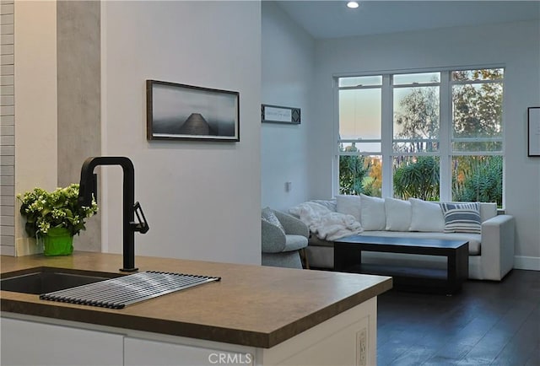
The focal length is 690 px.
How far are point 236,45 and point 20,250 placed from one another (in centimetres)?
267

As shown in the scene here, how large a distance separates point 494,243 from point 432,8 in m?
2.69

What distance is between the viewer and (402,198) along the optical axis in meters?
8.61

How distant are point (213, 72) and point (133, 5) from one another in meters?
0.89

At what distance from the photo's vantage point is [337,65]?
8.87 m

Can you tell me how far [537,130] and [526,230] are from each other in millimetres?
1145

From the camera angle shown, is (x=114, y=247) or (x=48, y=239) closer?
(x=48, y=239)

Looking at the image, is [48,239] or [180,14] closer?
[48,239]

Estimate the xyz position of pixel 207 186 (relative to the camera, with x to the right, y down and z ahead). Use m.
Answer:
(-0.43, 0.03, 4.73)

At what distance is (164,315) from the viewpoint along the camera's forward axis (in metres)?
1.74

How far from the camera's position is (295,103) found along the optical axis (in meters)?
8.58

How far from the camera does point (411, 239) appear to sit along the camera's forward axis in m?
7.18

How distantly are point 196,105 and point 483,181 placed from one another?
4695 millimetres

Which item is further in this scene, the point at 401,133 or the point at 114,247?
the point at 401,133

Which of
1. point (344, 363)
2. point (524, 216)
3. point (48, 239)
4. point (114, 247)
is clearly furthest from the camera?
point (524, 216)

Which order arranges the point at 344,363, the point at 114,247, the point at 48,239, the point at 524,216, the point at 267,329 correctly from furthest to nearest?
1. the point at 524,216
2. the point at 114,247
3. the point at 48,239
4. the point at 344,363
5. the point at 267,329

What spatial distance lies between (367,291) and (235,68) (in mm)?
3161

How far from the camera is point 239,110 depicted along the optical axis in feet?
16.5

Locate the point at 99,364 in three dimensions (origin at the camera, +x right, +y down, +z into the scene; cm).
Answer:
(-45, 48, 182)

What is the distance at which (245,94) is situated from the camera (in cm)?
514

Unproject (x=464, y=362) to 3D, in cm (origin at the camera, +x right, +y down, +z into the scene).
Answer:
(123, 113, 436)

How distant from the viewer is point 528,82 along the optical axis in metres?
7.79

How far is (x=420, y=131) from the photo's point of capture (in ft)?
27.9
